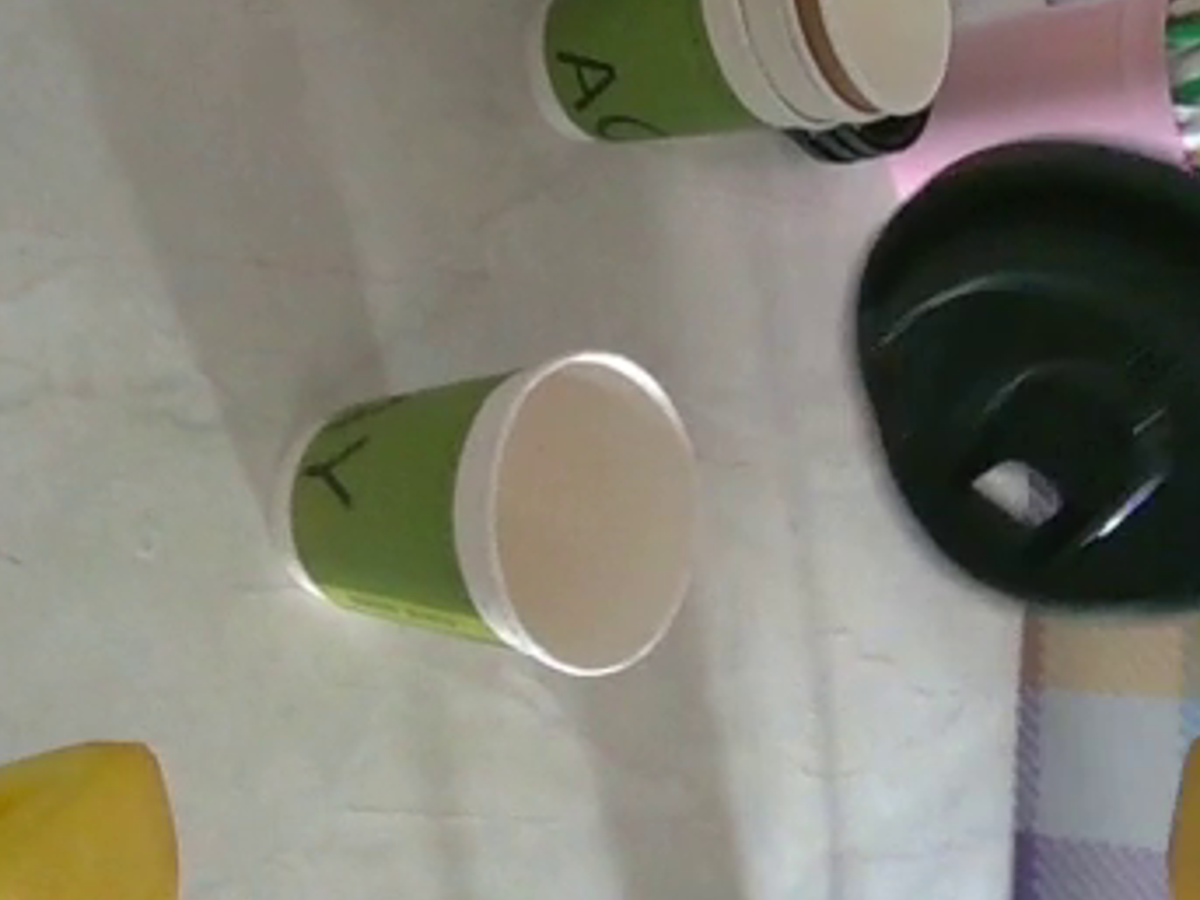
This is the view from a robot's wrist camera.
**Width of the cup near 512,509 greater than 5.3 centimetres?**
Yes.

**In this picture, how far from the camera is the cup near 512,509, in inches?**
Approximately 14.1 inches.

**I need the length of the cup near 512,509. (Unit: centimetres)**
Approximately 12.5 centimetres.

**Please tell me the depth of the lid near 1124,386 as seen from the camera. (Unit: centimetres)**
Approximately 19.4 centimetres.

